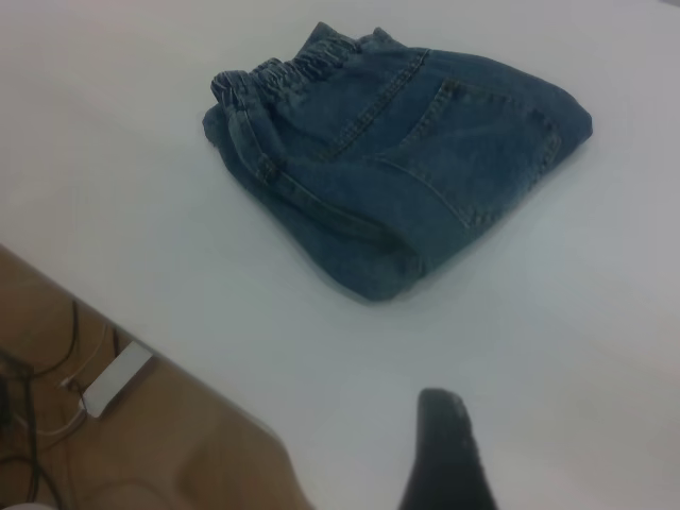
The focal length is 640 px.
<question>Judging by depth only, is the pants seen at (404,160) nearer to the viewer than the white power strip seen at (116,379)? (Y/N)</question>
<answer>Y</answer>
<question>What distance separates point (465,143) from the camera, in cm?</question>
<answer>approx. 50.7 centimeters</answer>
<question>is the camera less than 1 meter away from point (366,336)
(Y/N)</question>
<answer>Y</answer>
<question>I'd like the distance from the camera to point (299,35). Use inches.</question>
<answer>approx. 26.8 inches</answer>
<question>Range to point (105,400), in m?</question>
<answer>approx. 1.470 meters</answer>
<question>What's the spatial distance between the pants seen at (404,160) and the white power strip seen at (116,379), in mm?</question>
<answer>approx. 1194 millimeters</answer>
